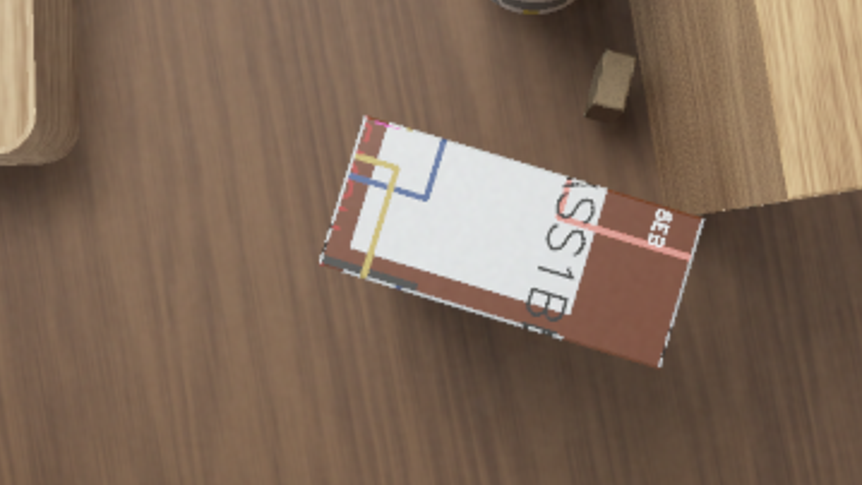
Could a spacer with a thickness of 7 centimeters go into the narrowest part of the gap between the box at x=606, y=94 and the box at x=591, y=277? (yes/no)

no

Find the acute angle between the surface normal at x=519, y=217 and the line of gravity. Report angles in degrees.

about 0 deg

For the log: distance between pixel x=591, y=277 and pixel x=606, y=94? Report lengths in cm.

about 14 centimeters

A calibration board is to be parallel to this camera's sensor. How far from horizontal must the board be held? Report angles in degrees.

about 2 deg

